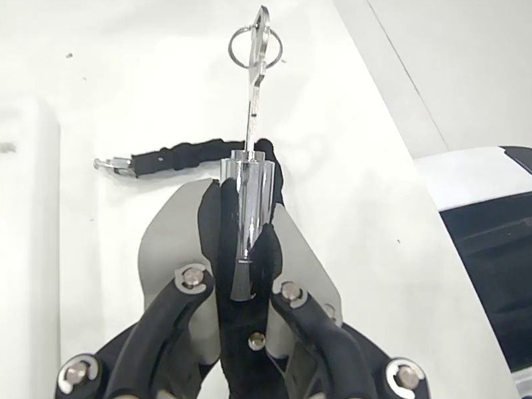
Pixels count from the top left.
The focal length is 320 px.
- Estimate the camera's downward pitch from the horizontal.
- around 62 deg
